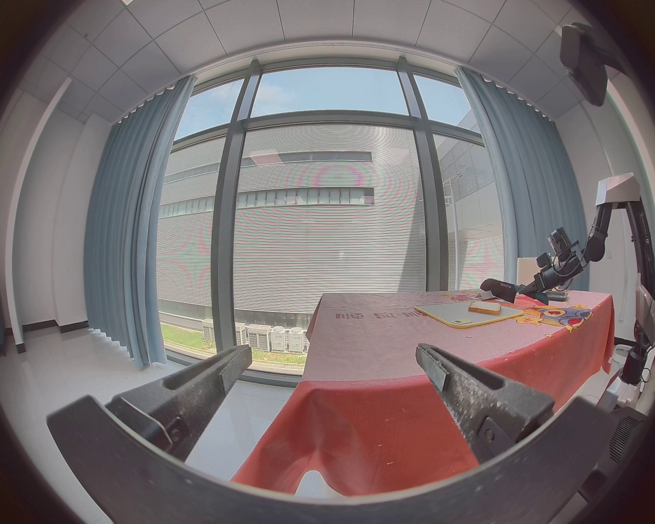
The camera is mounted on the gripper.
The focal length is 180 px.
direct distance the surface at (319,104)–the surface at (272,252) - 50.6 in
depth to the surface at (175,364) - 44.0 in
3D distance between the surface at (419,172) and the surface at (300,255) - 42.6 in
